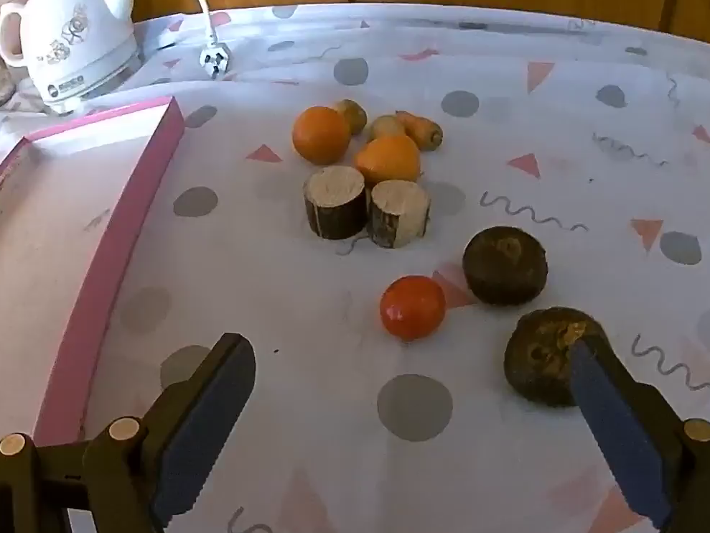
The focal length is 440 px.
Operator: ok so the white electric kettle and the shallow pink-edged tray, which one is further away from the camera in this shot
Reply in plain English.
Robot: It would be the white electric kettle.
Operator: Judging by the image, how wide do you think the red tomato is? Reply in plain English.
Robot: It measures about 0.029 m.
Operator: What's the depth of the red tomato in this frame? Reply in plain English.
Robot: It's roughly 0.187 m from the lens.
